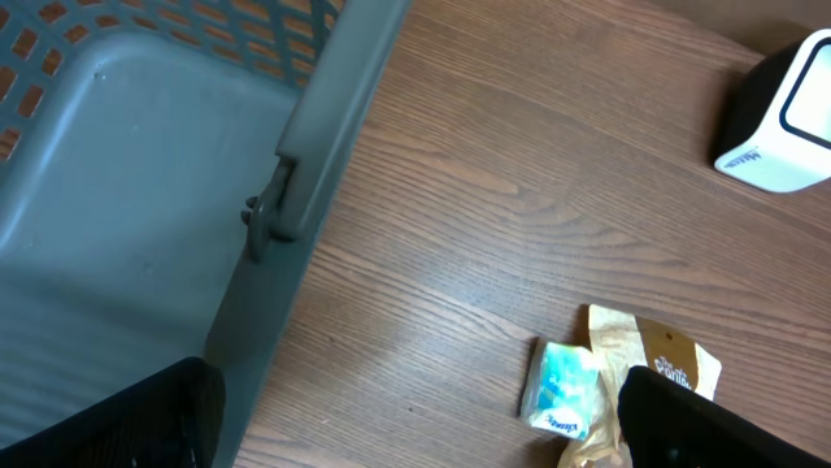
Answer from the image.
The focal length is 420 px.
[request] If I poke the teal packet at pixel [561, 382] on its right side, will it slide toward the centre of the photo?
[reply] yes
[request] Would a gripper starting at the left edge of the image have less or more risk of hitting the teal packet at pixel [561, 382] than one at the right edge?
[reply] less
